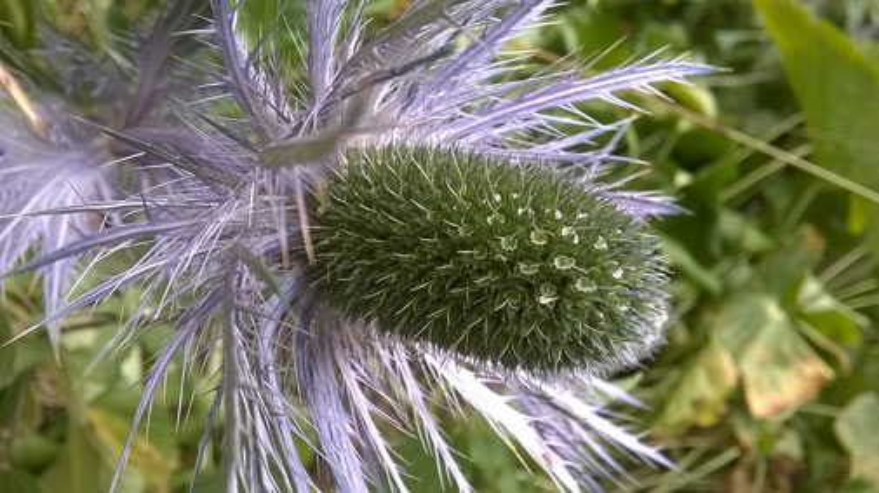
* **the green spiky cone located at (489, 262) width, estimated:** 2 centimeters.
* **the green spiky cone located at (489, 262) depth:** 14 centimeters.
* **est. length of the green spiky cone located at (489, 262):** 4 centimeters.
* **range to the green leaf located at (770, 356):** 24 centimeters.
